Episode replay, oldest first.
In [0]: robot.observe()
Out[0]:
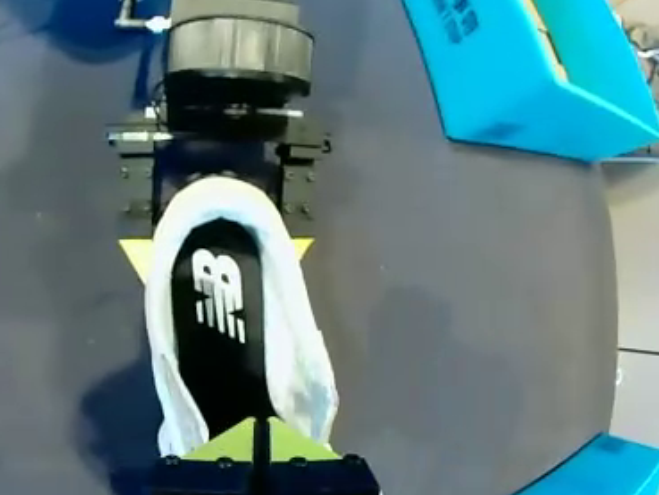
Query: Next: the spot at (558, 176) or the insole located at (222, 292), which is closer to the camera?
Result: The insole located at (222, 292).
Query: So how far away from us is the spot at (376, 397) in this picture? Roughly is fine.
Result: Its depth is about 12 in.
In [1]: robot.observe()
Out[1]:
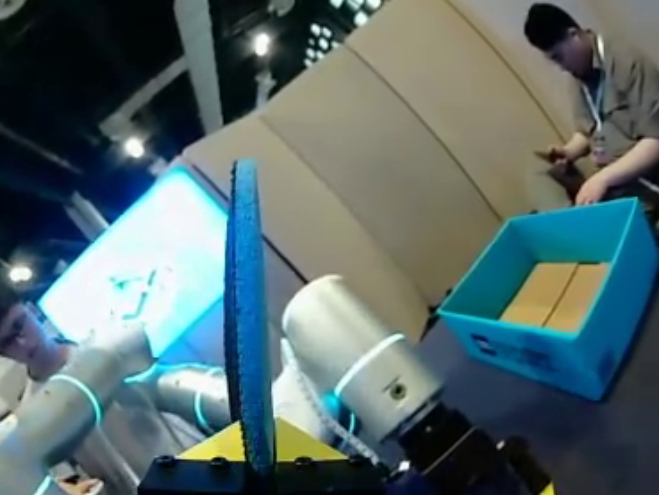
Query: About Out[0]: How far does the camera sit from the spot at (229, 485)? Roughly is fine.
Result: Looks like 3 in.
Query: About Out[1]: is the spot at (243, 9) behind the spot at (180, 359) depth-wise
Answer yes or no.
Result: yes
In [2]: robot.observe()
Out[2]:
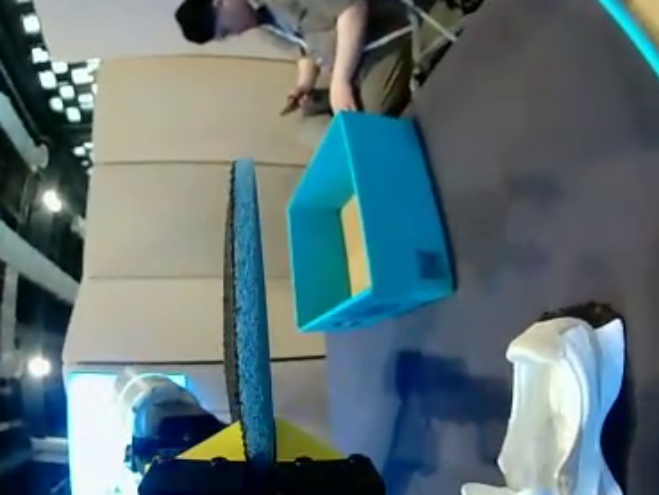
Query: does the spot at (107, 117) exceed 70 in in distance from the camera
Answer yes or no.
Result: yes
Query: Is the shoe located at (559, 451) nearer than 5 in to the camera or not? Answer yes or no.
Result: no
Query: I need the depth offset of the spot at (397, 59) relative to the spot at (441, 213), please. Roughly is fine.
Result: Around 24 in deeper.
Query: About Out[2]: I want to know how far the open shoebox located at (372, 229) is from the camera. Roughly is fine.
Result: Roughly 20 in from the viewpoint.
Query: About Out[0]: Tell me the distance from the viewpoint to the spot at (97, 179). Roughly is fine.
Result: Around 9 in.
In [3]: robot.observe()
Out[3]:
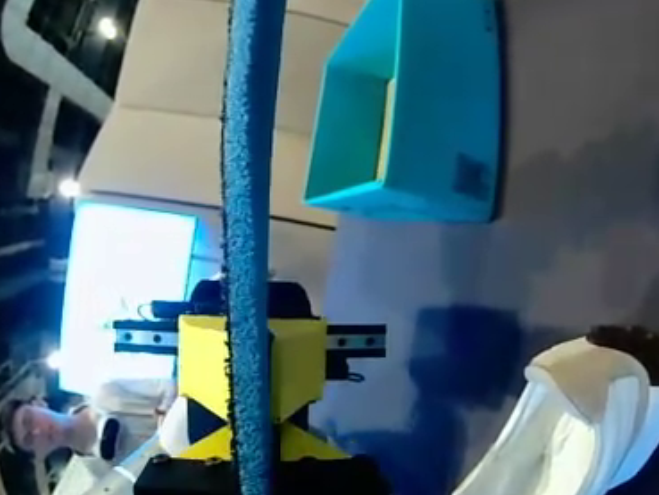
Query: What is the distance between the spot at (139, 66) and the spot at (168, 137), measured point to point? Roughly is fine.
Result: Roughly 22 in.
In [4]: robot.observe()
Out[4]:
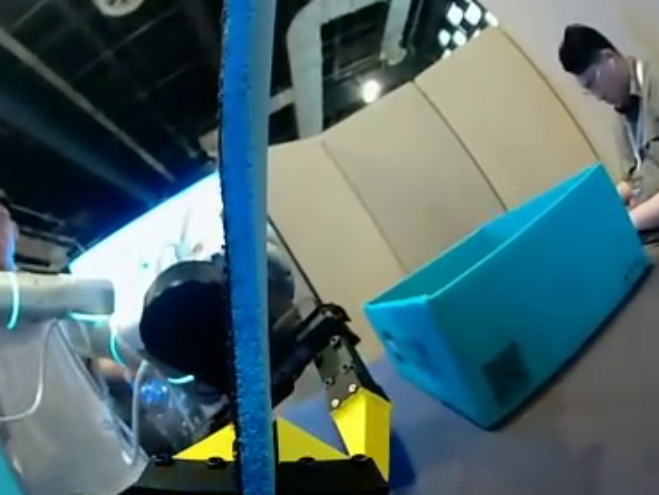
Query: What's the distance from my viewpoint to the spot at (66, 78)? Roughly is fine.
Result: 135 in from the camera.
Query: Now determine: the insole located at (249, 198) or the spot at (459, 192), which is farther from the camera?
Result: That would be the spot at (459, 192).
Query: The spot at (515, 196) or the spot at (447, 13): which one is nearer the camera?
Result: Looks like the spot at (515, 196).
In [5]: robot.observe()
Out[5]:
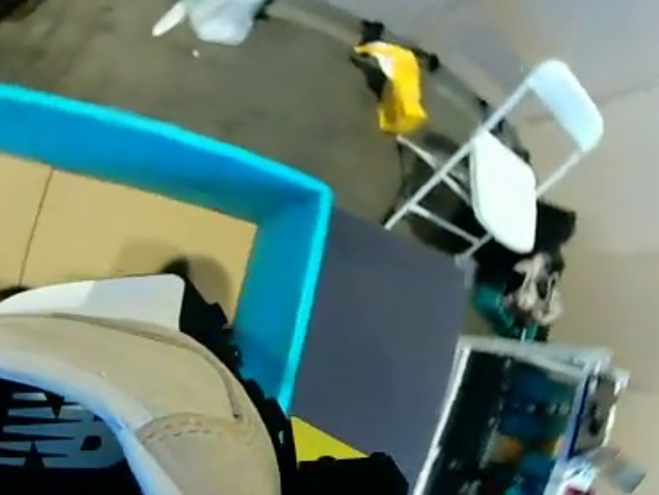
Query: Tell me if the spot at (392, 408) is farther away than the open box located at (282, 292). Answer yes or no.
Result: yes
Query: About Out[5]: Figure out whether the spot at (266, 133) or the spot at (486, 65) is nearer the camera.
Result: The spot at (266, 133) is in front.
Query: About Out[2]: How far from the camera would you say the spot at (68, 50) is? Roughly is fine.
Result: It's 52 in away.
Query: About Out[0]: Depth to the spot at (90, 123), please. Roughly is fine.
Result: I'd estimate 9 in.
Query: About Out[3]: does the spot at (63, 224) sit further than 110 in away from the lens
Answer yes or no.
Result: yes
